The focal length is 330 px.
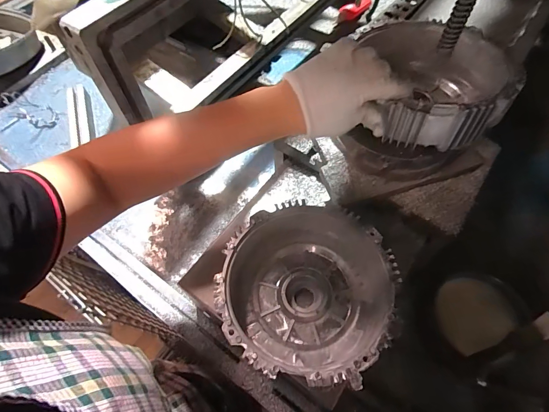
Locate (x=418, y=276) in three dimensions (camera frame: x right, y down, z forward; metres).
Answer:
(0.280, 0.138, 0.647)

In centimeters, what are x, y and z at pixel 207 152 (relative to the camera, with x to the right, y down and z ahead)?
(-7.0, -5.7, 35.1)

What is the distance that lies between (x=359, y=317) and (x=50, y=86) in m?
0.958

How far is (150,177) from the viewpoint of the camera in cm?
35.1

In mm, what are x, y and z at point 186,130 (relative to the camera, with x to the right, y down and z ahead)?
(-92, -79, 347)

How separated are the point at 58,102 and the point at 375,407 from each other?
96.2 centimetres

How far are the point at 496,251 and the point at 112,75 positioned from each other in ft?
2.421

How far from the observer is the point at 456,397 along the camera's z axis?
1.677ft

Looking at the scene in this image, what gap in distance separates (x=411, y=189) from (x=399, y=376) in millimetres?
304

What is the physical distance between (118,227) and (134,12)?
0.396 m

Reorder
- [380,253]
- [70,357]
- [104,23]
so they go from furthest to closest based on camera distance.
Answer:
[104,23] > [380,253] > [70,357]

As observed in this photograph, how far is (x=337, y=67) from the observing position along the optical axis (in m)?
0.328

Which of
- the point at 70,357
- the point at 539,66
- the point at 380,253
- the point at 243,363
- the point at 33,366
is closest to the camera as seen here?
the point at 33,366

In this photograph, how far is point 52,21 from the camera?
53.6 cm

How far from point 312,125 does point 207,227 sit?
1.256 ft

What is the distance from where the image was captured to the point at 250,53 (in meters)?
0.718

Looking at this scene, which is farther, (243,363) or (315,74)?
(243,363)

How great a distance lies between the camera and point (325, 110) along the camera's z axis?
1.086 ft

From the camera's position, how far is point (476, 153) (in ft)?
1.564

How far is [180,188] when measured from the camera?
715 mm

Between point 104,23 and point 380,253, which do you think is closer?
point 380,253

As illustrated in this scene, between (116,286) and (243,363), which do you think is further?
(116,286)

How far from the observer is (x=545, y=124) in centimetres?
75.5
